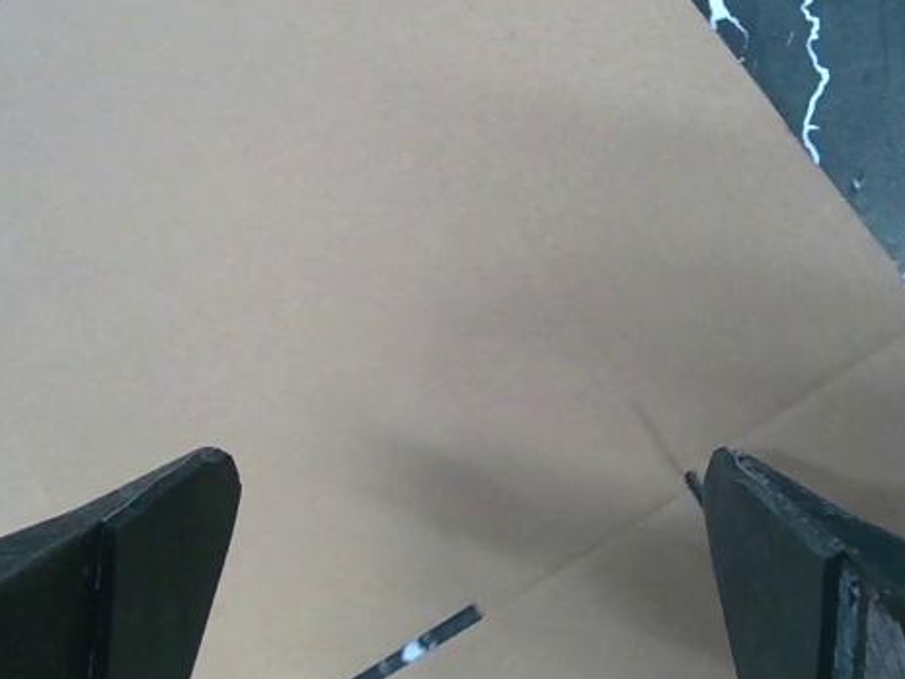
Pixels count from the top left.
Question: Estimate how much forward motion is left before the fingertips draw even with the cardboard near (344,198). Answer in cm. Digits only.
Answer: 9.6

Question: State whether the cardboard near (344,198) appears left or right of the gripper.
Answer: left

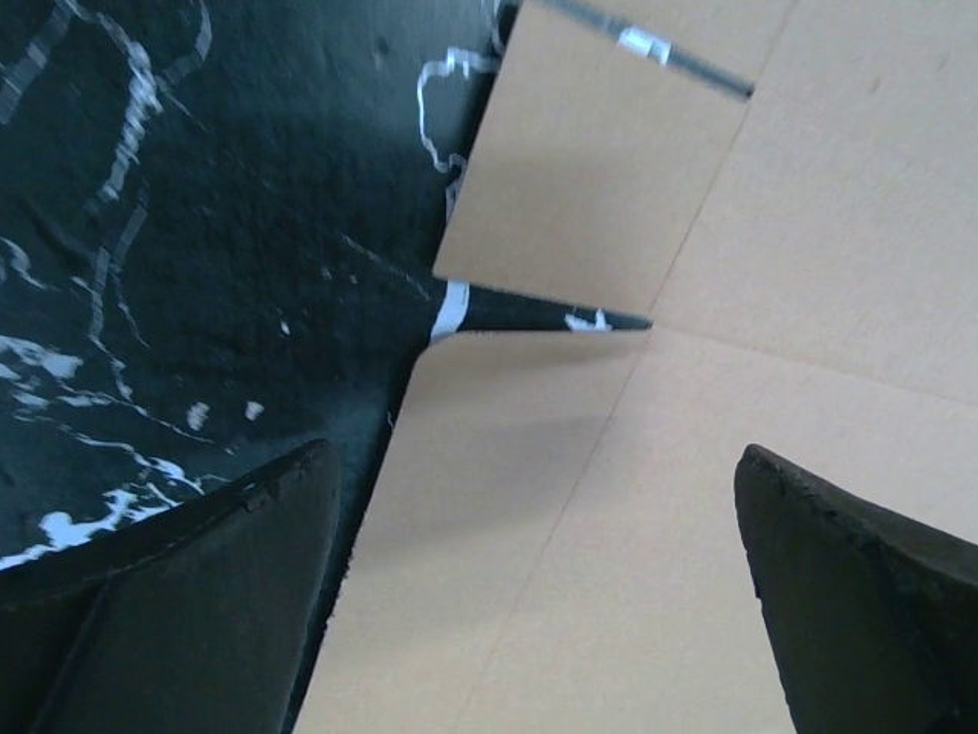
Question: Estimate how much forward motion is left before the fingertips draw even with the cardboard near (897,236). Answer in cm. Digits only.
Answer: 6.1

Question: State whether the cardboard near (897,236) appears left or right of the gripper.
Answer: right

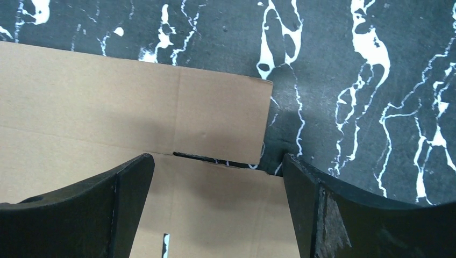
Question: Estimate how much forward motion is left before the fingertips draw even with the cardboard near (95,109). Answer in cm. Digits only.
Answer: 3.3

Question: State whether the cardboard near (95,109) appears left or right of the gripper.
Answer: left

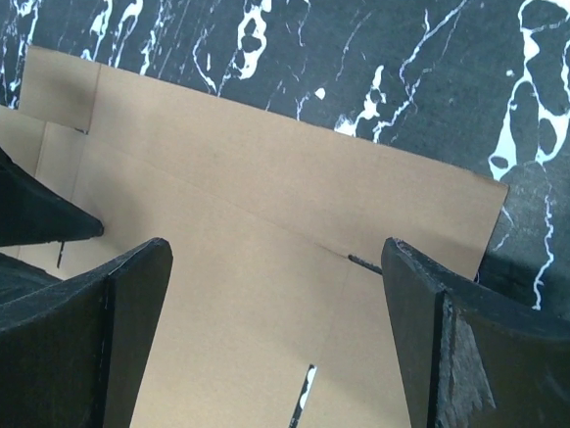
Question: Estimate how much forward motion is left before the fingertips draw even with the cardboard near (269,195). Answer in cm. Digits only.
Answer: 7.4

